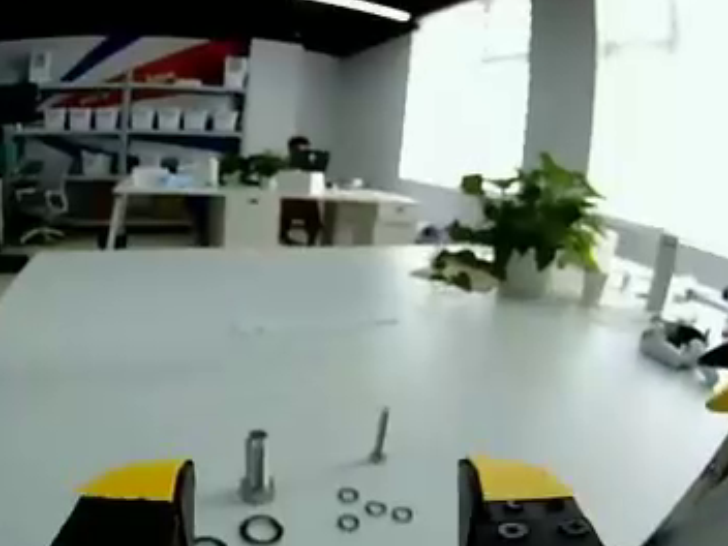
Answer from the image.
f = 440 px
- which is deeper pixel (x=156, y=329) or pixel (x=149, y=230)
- pixel (x=149, y=230)
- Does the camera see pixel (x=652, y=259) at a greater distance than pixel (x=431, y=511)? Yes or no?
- yes
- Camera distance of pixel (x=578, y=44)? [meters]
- 2.48 m
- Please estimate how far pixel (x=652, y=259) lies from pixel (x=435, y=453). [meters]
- 2.43 m
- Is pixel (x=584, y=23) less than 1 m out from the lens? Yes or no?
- no
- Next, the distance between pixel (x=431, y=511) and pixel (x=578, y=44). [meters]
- 3.14 m
